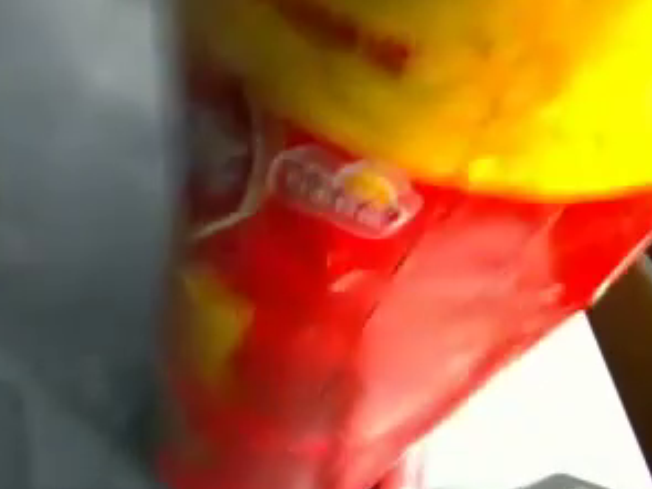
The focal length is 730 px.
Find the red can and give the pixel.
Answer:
(398, 147)

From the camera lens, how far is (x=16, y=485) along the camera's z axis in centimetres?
19.1

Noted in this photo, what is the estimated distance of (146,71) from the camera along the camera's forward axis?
276 mm

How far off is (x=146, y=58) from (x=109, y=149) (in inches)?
1.88

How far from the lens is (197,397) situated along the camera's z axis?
124mm

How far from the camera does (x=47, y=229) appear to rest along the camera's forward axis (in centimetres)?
23.3

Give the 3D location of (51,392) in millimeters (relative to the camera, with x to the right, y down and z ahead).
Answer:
(-81, 44, 206)

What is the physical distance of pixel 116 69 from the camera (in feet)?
0.900

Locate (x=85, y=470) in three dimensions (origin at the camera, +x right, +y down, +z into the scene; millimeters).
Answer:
(-68, 63, 197)

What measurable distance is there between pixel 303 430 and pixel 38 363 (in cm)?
12.2

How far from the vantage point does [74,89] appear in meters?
0.266

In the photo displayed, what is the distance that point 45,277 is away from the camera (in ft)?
0.734

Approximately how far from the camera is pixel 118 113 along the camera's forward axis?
26.3cm
